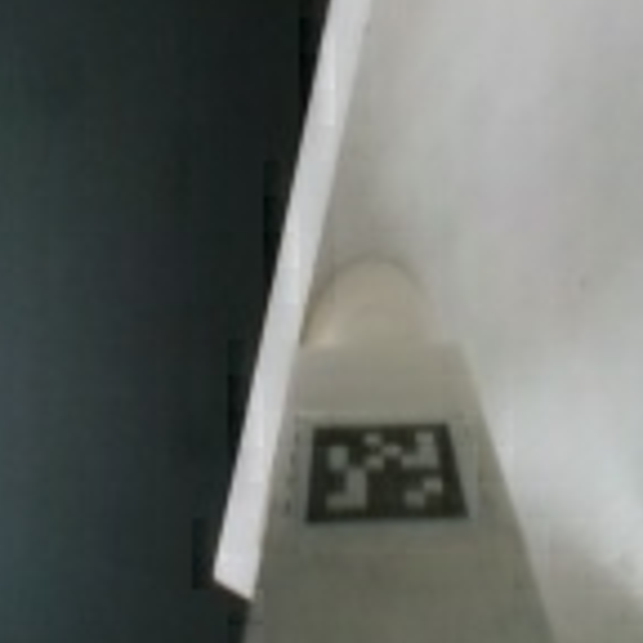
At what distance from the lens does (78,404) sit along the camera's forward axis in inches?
6.61

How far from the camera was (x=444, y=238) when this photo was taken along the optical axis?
0.158 metres

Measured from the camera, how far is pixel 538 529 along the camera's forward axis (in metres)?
0.170

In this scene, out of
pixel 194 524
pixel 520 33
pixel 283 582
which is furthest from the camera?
pixel 194 524

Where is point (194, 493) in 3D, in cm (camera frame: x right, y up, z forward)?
(-3.1, -2.3, 17.1)

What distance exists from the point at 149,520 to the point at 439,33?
9.4cm

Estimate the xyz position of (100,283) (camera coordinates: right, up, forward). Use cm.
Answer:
(-5.0, 0.5, 16.3)

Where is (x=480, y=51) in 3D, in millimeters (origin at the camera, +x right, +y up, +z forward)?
(34, 33, 151)

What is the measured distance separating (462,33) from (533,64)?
16 mm

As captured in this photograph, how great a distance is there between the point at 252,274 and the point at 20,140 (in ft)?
0.173

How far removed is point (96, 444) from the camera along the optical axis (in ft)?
0.556

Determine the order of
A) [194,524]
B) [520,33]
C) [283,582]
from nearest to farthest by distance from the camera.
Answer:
[283,582] → [520,33] → [194,524]

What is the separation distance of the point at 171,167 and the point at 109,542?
0.182 feet

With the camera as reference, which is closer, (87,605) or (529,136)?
(529,136)

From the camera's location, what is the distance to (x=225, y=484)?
0.170 meters

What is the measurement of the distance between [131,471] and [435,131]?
84 mm

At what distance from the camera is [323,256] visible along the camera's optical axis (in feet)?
0.523

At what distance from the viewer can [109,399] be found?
168 mm

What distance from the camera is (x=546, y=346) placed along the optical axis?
162mm

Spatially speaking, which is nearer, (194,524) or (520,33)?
(520,33)

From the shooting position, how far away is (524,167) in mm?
155

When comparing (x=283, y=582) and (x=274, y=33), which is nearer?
(x=283, y=582)
